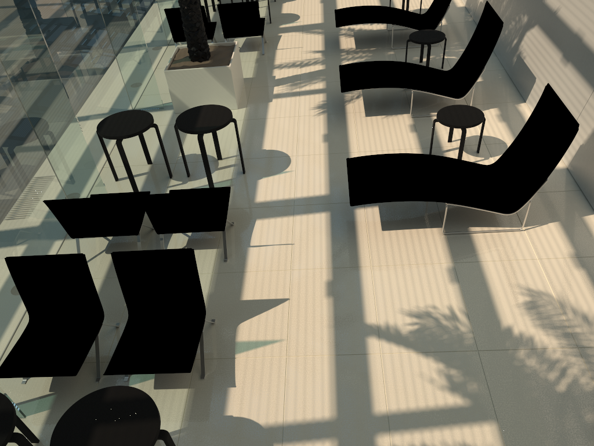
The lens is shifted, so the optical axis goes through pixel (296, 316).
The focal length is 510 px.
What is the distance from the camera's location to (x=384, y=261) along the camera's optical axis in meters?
5.18

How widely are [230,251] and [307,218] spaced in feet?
3.22

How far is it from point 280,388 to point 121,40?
6.07 meters

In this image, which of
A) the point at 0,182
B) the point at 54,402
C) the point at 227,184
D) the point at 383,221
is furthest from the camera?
the point at 227,184

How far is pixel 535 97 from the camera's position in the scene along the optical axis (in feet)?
22.9

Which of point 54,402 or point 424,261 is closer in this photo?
point 54,402

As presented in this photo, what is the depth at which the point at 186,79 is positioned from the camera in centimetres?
753

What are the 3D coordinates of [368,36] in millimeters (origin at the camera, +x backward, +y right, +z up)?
(-9476, 1342, 5247)

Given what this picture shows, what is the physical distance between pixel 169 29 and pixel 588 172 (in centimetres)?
813

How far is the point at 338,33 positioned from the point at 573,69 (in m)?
5.02

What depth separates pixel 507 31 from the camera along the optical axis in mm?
8100

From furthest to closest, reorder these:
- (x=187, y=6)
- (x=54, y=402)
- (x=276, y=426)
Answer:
1. (x=187, y=6)
2. (x=54, y=402)
3. (x=276, y=426)

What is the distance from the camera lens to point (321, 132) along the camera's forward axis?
713cm

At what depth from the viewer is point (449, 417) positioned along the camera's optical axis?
3906 mm

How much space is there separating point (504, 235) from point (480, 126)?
92.8 inches

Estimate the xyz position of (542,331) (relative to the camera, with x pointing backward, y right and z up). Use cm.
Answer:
(-440, 214, -13)

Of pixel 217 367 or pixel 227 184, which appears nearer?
pixel 217 367

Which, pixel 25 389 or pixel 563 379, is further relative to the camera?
pixel 25 389

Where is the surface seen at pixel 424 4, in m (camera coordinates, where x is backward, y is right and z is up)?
(-10.44, 2.64, 6.44)

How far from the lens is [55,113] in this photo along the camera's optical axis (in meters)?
5.22

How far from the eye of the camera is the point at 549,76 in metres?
6.67

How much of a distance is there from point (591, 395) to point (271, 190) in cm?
409

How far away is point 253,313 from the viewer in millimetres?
4830
